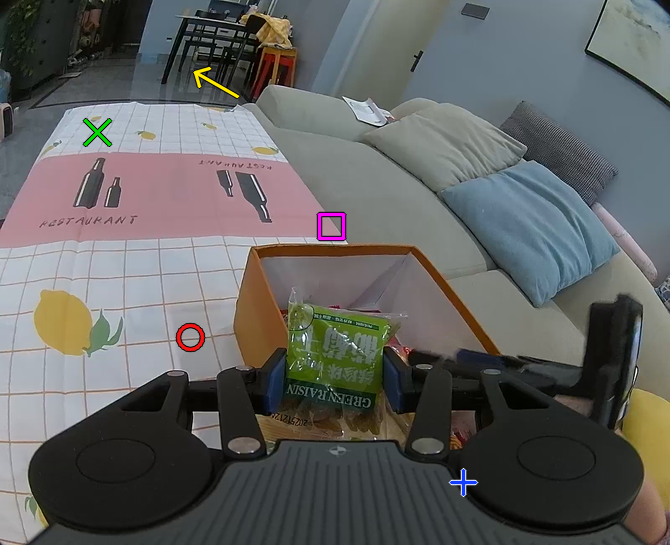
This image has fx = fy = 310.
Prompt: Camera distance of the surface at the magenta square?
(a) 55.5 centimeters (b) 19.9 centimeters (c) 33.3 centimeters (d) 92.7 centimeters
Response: a

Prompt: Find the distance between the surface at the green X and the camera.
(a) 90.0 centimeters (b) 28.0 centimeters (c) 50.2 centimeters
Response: c

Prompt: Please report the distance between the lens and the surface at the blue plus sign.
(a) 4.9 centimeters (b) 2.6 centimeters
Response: a

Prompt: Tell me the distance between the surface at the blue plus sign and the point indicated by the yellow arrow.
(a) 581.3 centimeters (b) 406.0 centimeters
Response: b

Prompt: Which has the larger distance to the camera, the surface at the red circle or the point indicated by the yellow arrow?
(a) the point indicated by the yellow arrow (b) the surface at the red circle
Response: a

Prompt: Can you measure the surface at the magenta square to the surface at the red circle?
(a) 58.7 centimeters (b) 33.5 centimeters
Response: b

